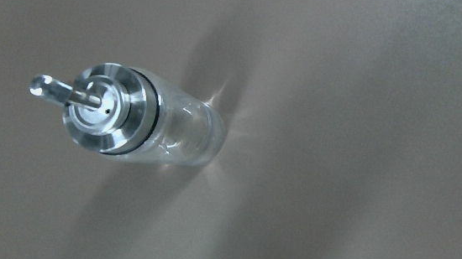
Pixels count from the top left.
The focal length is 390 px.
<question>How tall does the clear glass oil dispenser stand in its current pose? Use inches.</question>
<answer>8.2</answer>
